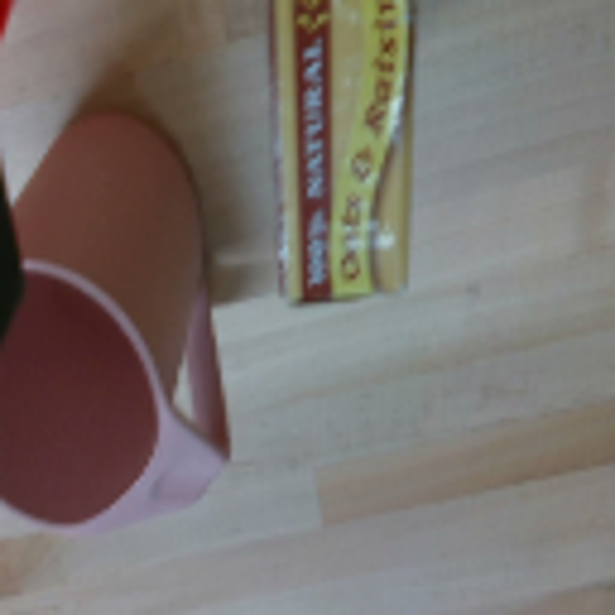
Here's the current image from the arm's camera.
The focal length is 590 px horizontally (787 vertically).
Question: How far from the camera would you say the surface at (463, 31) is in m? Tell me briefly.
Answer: The depth is 0.244 m.

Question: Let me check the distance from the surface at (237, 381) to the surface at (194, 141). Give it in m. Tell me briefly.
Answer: That's roughly 0.101 m.

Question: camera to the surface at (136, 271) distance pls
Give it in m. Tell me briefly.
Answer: I'd estimate 0.208 m.

